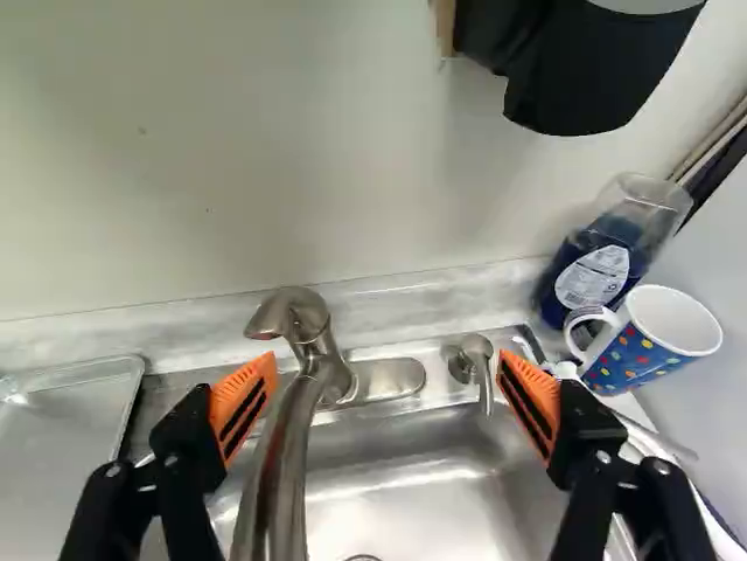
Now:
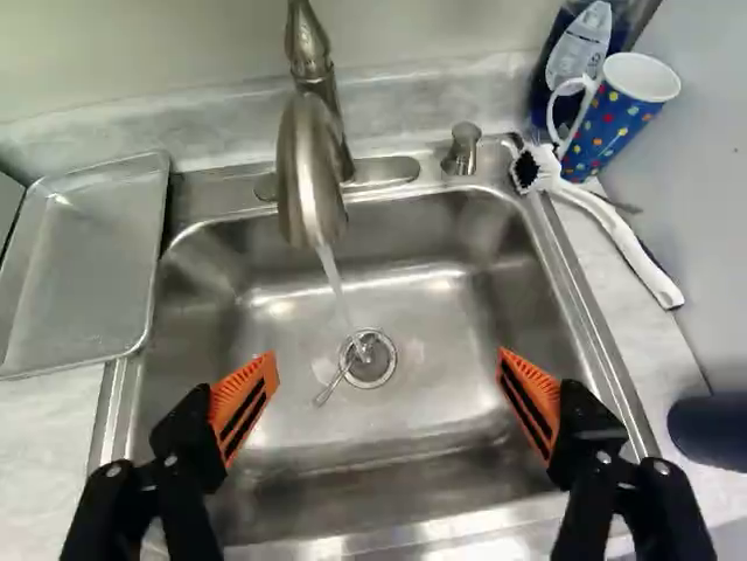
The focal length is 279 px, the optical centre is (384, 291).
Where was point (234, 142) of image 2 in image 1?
[219, 344]
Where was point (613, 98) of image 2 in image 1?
[646, 346]
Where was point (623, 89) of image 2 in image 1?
[656, 339]
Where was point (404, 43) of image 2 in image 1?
[405, 261]
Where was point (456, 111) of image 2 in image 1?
[461, 309]
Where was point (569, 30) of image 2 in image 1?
[578, 262]
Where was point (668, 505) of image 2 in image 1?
on the gripper
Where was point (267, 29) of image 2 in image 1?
[264, 258]
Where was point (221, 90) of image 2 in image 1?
[210, 303]
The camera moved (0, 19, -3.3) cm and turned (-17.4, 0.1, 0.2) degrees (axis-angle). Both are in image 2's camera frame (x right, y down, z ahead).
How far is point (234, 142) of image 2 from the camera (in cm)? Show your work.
Match in image 1: (219, 344)
Lens distortion: small
With the camera's turn undone = (219, 344) rotated by (17.4, -0.1, -0.2) degrees = (220, 259)
Shift in y = 259 - 142 = 117 px
Pixels from centre = 259 - 291 = -32 px
Depth = (focal length * move down - pixels from centre * move ahead) / shift = (279 * 19 - (-32) * (-3.3)) / 117 = (5301 - 105.6) / 117 = 5195.4 / 117 = 44.4 cm
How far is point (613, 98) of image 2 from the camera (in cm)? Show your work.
Match in image 1: (646, 346)
Lens distortion: small
With the camera's turn undone = (646, 346) rotated by (17.4, -0.1, -0.2) degrees = (642, 260)
Shift in y = 260 - 98 = 162 px
Pixels from centre = 260 - 291 = -31 px
Depth = (focal length * move down - pixels from centre * move ahead) / shift = (279 * 19 - (-31) * (-3.3)) / 162 = (5301 - 102.3) / 162 = 5198.7 / 162 = 32.1 cm
